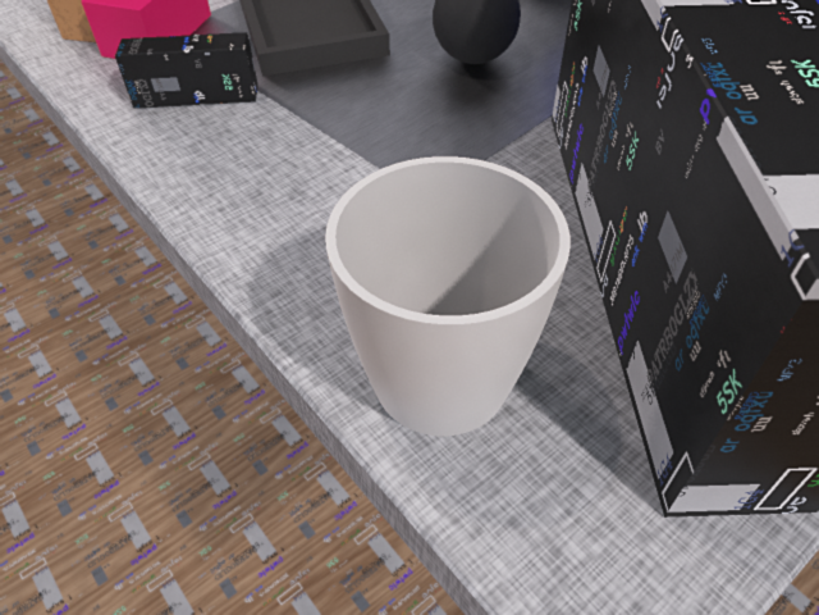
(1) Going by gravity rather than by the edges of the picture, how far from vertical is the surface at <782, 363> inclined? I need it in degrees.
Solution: 0
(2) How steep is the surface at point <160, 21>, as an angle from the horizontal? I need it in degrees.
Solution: 90
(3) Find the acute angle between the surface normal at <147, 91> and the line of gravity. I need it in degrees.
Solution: 90
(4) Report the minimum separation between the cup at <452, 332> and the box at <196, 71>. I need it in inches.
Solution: 7.9
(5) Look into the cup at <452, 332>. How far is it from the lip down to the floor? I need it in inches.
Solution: 3.1
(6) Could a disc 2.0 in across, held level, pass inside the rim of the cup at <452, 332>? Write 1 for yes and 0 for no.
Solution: 1
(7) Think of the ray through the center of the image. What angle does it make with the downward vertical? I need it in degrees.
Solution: 41
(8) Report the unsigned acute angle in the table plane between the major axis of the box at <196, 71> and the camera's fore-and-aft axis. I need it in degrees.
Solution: 86
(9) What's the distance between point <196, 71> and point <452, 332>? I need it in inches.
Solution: 11.5
